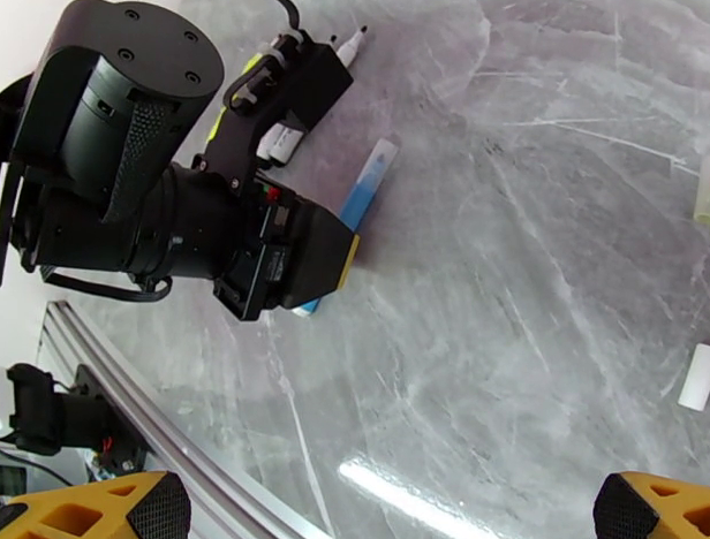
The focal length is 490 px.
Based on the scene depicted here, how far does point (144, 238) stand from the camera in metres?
0.209

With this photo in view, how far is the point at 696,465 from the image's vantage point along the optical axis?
0.594 ft

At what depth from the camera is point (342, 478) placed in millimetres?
299

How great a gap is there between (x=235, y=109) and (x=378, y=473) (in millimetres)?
232

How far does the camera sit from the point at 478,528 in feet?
0.791

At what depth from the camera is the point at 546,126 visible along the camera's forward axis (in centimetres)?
27.0

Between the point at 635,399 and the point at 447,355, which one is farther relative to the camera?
the point at 447,355

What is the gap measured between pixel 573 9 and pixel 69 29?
0.302 m

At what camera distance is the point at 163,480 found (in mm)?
86

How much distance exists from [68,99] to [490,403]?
0.815 feet

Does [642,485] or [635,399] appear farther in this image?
[635,399]

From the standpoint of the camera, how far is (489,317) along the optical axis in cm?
26.8

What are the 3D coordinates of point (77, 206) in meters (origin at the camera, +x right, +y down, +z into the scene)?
(-0.117, -0.026, 0.178)

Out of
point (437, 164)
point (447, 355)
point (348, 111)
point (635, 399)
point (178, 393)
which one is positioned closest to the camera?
point (635, 399)

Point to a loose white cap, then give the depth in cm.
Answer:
(701, 377), 18.3 cm

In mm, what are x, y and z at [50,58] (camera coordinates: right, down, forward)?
(-99, -66, 119)

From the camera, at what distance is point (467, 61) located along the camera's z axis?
31.3cm

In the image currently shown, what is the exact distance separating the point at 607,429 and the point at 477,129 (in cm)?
19.8
